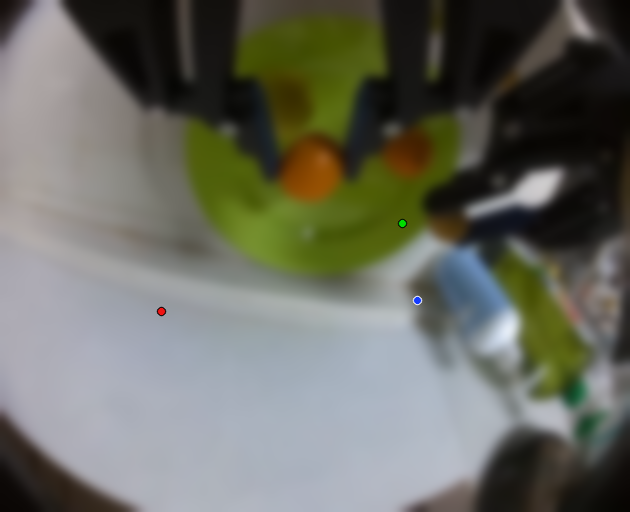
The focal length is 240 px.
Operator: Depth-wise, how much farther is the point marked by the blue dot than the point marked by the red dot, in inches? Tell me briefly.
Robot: The gap is 3.8 inches.
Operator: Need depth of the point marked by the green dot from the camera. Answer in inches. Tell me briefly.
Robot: It's about 8.4 inches away.
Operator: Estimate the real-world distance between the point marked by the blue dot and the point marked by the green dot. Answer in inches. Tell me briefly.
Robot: 4.6 inches or so.
